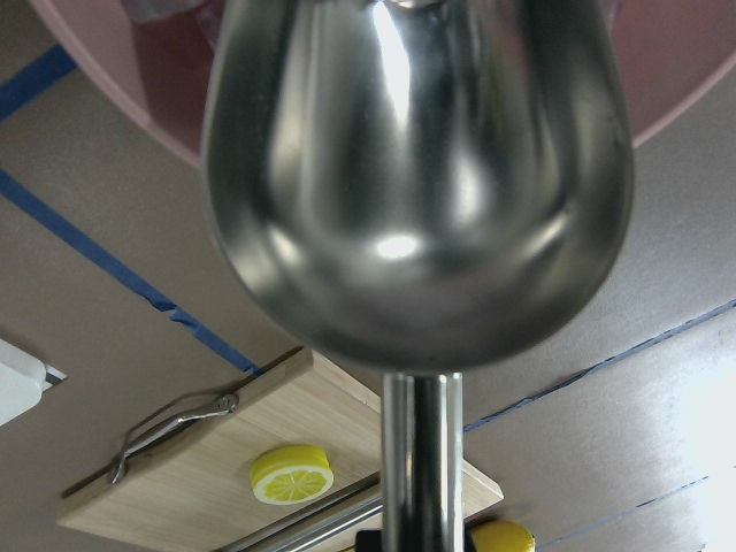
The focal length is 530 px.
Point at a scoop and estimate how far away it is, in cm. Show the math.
Pixel: (418, 161)
Endpoints: (215, 232), (623, 232)
Size in the image = 623 - 215 = 408 px
Physical size ≈ 9.1 cm
Depth = focal length · physical size / size in the image = 530 · 9.1 / 408 = 11.8 cm
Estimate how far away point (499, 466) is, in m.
0.529
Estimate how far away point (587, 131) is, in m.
0.118
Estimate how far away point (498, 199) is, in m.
0.109
